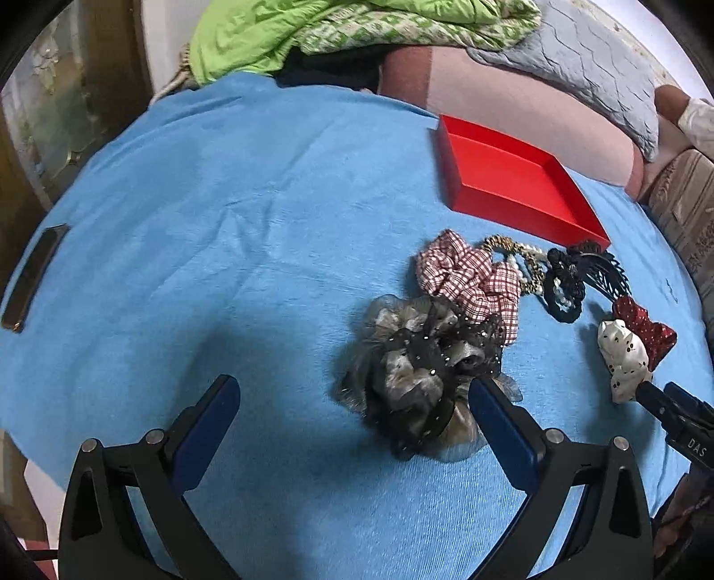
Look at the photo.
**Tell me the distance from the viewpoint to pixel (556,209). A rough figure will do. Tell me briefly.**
The depth is 31 cm.

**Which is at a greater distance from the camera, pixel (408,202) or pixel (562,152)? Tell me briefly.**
Looks like pixel (562,152).

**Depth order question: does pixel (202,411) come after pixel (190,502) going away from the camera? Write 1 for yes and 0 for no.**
0

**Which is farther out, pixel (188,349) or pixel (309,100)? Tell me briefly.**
Pixel (309,100) sits farther back.

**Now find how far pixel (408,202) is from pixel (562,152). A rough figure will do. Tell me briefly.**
Close to 55 cm.

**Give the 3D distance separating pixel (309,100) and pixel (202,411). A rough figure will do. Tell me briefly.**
The distance is about 52 cm.

